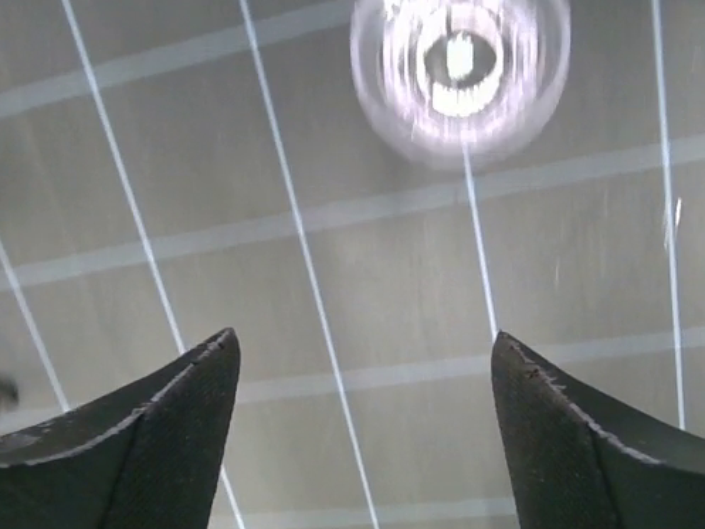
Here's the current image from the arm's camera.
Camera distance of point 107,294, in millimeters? 384 mm.
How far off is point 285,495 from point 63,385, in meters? 0.183 m.
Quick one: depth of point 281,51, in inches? 12.5 in.
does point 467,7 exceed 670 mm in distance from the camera No.
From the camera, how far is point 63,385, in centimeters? 41.2 cm.
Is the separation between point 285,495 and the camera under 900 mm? Yes.
